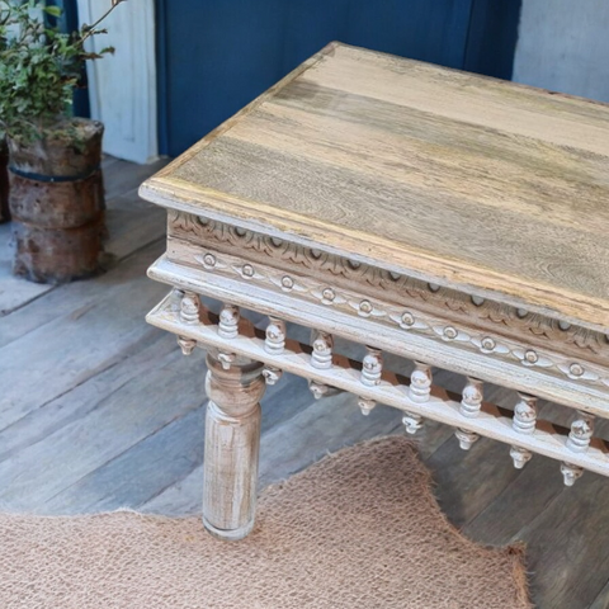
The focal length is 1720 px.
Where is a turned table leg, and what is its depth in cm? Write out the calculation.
Location: (231, 443)
Edges: (229, 539), (234, 357)
Size in the image = sqrt((234 - 229)^2 + (539 - 357)^2) = 182 px
Physical size ≈ 22.4 cm
Depth = focal length * physical size / size in the image = 1720 * 22.4 / 182 = 211.7 cm
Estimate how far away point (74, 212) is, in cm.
264.9
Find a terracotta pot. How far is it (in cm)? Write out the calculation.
Location: (57, 203)
Edges: (52, 282), (64, 123)
Size in the image = sqrt((64 - 52)^2 + (282 - 123)^2) = 159 px
Physical size ≈ 24.4 cm
Depth = focal length * physical size / size in the image = 1720 * 24.4 / 159 = 263.9 cm
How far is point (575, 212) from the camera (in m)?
1.956
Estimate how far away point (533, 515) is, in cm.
234.3
